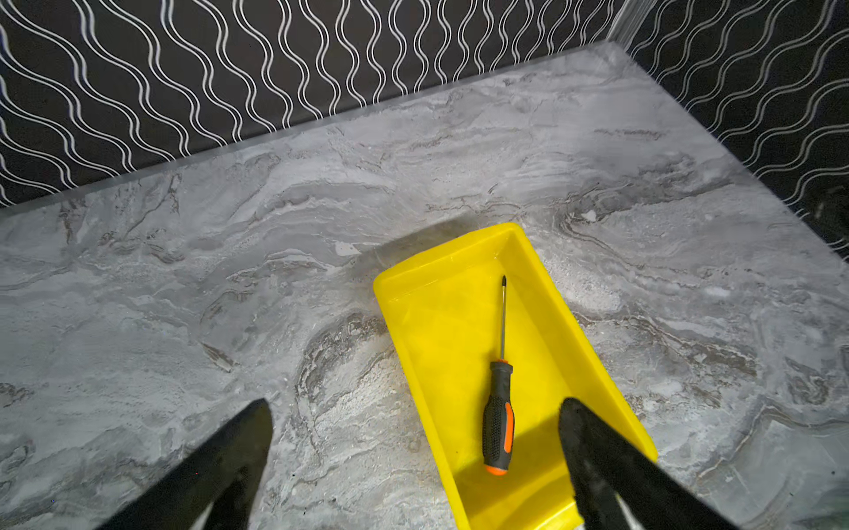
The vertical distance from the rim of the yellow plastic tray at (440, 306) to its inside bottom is 72 mm.
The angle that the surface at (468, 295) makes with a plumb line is 87°.
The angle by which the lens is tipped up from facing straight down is 24°.
